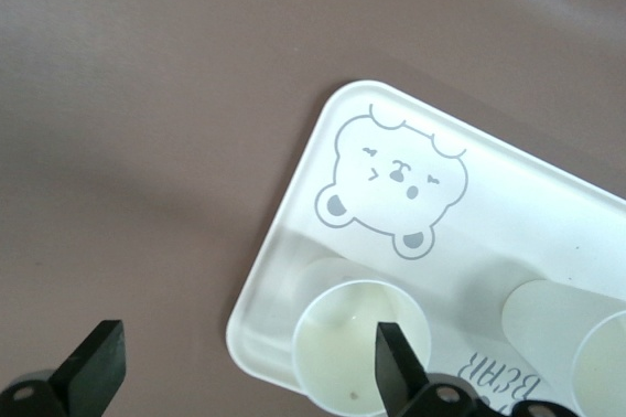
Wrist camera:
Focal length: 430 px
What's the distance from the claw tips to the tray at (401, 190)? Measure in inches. My estimate: 7.1 inches.
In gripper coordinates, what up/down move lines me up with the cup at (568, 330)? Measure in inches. The gripper should go 1.4 inches down.
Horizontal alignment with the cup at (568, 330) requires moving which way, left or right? Right.
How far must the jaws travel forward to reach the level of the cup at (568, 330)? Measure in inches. The cup at (568, 330) is 3.5 inches ahead.
